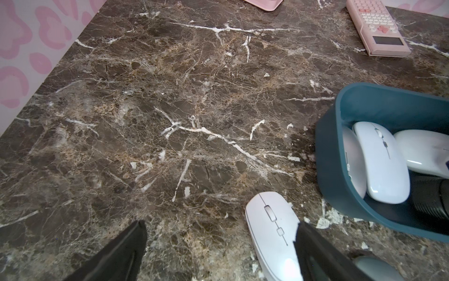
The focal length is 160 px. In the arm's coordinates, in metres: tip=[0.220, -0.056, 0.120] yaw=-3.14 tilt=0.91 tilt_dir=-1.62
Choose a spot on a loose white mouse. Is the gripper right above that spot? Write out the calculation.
Loose white mouse: at (269, 231)
Spot straight below the gripper: (213, 223)
Offset right in the image: about 0.060 m
Offset up in the image: about -0.006 m
Image right, in the arm's axes = (cos(yaw), sin(yaw)) = (cos(-3.14), sin(-3.14)) = (-1.000, -0.002)
Image up, in the arm's axes = (-sin(yaw), cos(yaw)) = (0.002, -1.000)
Move = offset right * image right + offset up * image up = 0.060 * (-1.000, -0.002) + (-0.006) * (0.002, -1.000) = (-0.060, 0.006) m
Target = tip + move = (0.220, -0.056) + (-0.060, 0.006) = (0.160, -0.050) m
Length of the move = sqrt((-0.060)^2 + 0.006^2) = 0.060 m
Lined up (within 0.02 m)? 0.060 >= 0.02, so no
